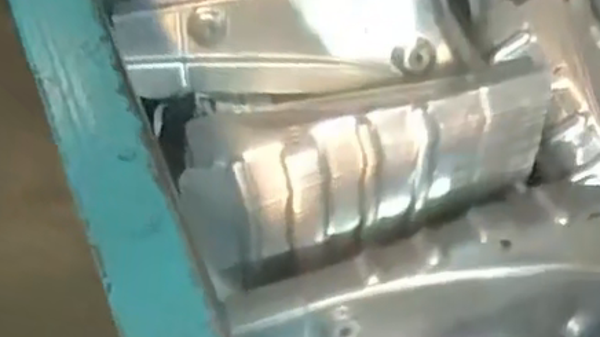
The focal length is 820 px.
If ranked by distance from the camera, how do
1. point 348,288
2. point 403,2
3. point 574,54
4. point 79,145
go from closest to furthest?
point 79,145, point 348,288, point 403,2, point 574,54

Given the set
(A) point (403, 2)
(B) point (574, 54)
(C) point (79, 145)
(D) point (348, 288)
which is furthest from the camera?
(B) point (574, 54)

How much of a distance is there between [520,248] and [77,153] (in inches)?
12.85

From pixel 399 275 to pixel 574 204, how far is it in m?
0.145

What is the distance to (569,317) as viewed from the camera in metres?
0.581

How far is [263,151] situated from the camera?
625 millimetres

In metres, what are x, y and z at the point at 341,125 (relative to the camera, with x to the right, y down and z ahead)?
(0.032, -0.032, 0.624)

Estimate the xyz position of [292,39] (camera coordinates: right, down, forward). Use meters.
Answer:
(-0.005, -0.111, 0.721)

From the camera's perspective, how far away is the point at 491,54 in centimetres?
78.1

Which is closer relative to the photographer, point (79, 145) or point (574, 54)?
point (79, 145)

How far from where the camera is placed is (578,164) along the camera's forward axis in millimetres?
730

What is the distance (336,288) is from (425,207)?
0.135 metres

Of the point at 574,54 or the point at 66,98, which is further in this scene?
the point at 574,54

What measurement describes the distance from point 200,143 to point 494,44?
12.53 inches

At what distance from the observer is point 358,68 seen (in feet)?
2.399

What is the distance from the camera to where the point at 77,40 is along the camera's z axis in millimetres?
407

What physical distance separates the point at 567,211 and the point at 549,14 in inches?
10.75

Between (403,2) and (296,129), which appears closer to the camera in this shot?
(296,129)

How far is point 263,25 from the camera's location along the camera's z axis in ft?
2.348

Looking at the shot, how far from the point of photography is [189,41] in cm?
71.6

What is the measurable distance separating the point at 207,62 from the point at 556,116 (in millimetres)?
324

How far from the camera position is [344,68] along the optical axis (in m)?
0.731

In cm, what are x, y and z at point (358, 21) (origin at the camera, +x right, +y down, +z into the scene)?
(5.2, -12.7, 72.0)
